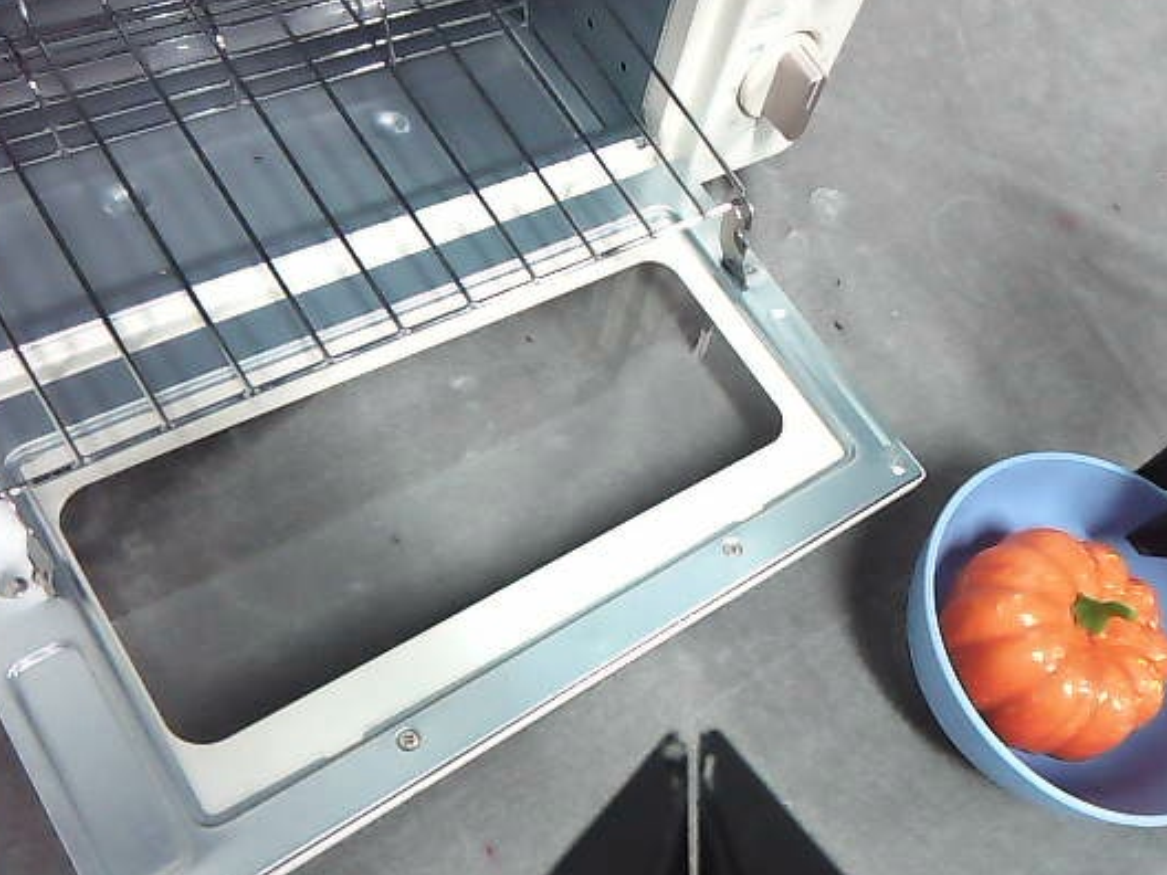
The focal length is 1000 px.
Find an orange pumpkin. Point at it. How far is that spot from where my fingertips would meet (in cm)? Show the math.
Where the fingertips would meet: at (703, 764), depth: about 12.3 cm
Orange pumpkin: at (1064, 655), depth: about 34.0 cm
Forward = object depth - fingertip depth = 34.0 - 12.3 = 21.7 cm
Right of the fingertips: about 12.4 cm
Down from the fingertips: about 1.5 cm
Straight-line distance = sqrt(forward^2 + right^2 + down^2) = sqrt(21.7^2 + 12.4^2 + 1.5^2) = 25.0 cm
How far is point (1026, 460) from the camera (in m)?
0.375
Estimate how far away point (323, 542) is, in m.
0.346
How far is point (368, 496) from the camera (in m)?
0.357
